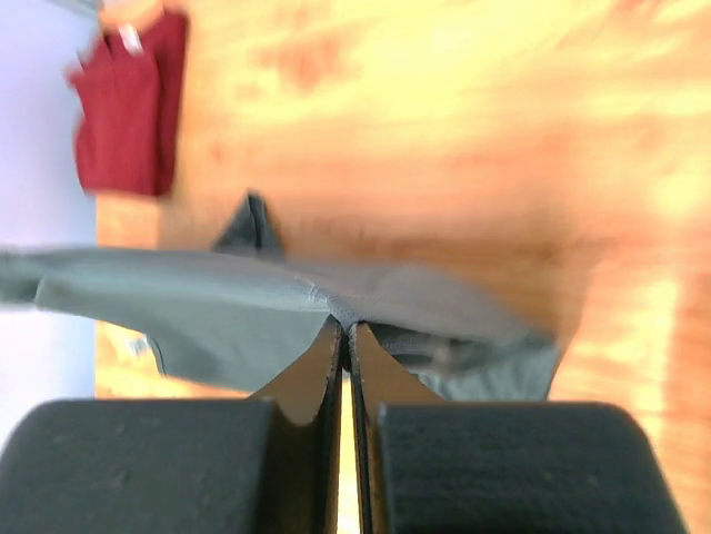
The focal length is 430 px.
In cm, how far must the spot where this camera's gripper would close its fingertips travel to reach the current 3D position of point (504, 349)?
24.8

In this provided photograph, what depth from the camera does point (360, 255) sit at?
441mm

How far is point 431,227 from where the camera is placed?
0.400 metres

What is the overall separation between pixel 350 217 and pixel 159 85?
332 millimetres

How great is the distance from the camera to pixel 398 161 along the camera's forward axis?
415 millimetres

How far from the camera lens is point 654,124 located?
1.005 feet

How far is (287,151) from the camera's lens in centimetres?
48.8

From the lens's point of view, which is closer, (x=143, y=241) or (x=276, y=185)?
(x=276, y=185)

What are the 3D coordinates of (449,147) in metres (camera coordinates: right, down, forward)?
(0.089, -0.106, 0.388)

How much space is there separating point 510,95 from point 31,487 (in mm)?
397

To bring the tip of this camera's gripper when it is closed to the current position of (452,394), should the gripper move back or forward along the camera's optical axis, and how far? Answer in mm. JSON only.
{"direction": "forward", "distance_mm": 231}

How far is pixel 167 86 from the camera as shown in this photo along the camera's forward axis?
56.6 centimetres

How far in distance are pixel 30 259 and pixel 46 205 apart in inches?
15.64

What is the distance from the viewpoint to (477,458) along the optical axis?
0.031 meters

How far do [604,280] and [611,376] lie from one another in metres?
0.073

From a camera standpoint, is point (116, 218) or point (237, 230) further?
point (116, 218)

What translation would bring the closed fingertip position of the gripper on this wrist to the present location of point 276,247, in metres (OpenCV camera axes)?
(-0.084, -0.040, 0.343)

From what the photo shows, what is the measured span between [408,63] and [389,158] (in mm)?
90

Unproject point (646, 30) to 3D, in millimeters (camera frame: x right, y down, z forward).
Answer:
(214, -169, 307)

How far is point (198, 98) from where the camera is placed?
56.4cm

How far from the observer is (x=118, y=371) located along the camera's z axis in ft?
2.256

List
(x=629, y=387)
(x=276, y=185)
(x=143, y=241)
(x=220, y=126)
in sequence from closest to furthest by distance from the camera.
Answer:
(x=629, y=387), (x=276, y=185), (x=220, y=126), (x=143, y=241)

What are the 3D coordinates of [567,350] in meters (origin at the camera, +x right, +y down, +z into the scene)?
(0.173, 0.069, 0.342)

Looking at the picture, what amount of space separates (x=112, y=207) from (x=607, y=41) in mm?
681

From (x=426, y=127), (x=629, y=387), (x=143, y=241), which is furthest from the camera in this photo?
(x=143, y=241)

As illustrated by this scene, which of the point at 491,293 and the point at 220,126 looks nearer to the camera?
the point at 491,293

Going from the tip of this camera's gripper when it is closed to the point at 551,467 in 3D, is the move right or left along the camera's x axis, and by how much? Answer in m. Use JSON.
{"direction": "right", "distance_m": 0.016}
